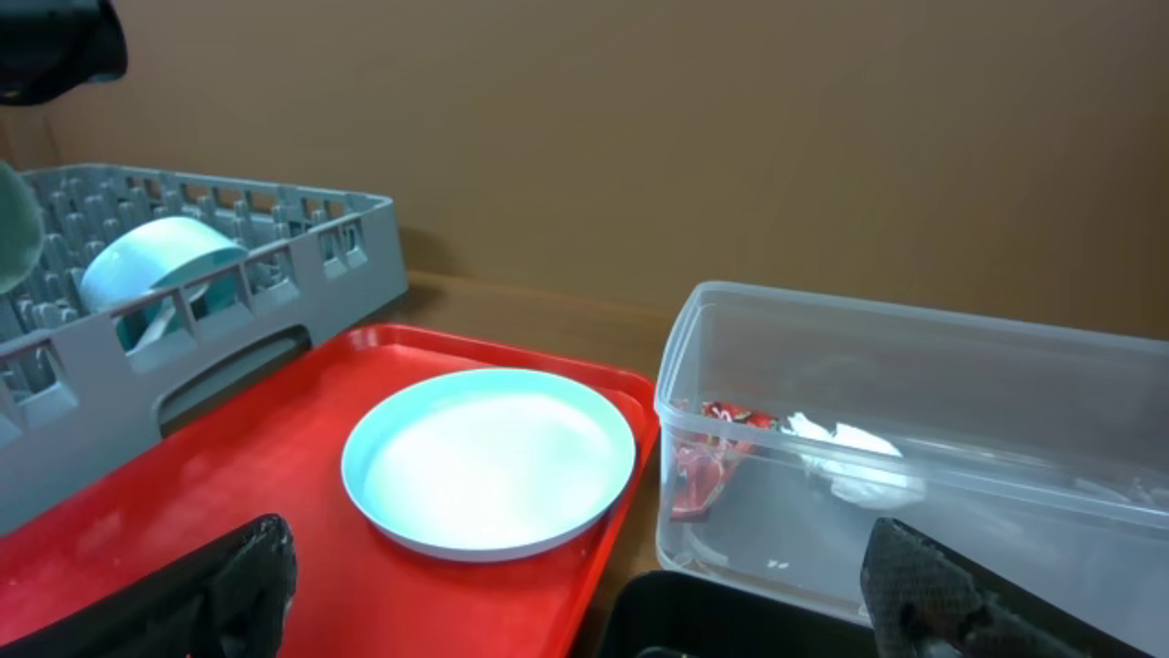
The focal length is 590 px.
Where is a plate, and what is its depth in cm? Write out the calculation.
Location: (488, 457)
Edges: (342, 465), (632, 465)
Apparent span = 632 - 342 = 290 px
Actual span ~ 18.1 cm
Distance = focal length * actual span / apparent span = 590 * 18.1 / 290 = 36.8 cm
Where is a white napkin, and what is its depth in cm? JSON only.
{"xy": [879, 490], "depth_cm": 25.6}
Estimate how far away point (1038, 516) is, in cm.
23.8
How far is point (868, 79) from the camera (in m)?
0.494
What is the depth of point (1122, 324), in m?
0.504
